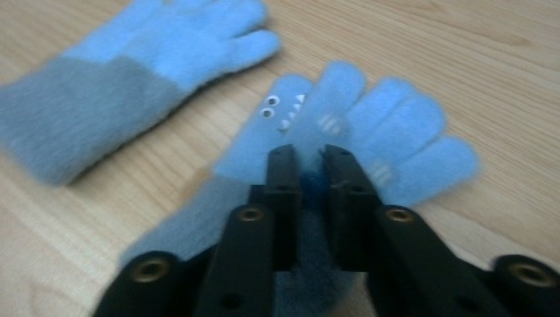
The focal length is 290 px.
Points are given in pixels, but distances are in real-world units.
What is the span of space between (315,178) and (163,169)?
0.064m

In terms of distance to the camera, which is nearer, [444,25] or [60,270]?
[60,270]

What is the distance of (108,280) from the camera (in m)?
0.099

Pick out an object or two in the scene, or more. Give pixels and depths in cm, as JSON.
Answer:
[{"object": "blue glove", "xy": [344, 132], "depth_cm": 10.9}]

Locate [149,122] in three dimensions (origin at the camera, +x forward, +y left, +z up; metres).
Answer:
(0.124, 0.056, 0.016)

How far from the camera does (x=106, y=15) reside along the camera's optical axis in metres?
0.162

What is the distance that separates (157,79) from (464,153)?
126 millimetres

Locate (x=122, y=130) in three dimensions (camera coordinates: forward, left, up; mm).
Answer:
(119, 65, 12)

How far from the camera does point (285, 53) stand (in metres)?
0.148

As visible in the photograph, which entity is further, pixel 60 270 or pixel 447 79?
pixel 447 79

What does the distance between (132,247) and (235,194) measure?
43 mm

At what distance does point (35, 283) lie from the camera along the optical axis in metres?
0.099

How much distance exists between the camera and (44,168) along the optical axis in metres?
0.108

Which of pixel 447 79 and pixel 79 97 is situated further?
pixel 447 79

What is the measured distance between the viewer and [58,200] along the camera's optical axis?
11.3cm

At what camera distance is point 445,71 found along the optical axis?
0.468 ft

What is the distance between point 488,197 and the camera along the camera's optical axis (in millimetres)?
113

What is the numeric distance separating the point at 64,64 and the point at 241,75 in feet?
0.262
